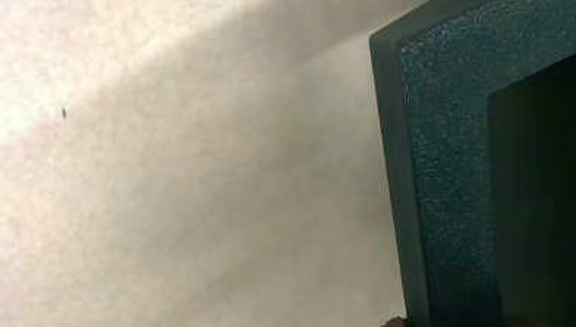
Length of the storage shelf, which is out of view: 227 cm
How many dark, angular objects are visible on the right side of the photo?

One.

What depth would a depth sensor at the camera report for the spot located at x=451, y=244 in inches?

4.4

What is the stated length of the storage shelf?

227 cm.

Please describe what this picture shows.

The picture shows a pale, beige, faintly mottled surface with soft shadows and a small dark mark on the left, and part of a dark, angular object with a speckled bluish-green band on the right.

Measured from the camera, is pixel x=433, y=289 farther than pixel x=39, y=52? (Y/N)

N

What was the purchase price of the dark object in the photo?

The photo cannot show its price.

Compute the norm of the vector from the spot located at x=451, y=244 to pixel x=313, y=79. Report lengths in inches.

3.6

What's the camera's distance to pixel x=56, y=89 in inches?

7.2

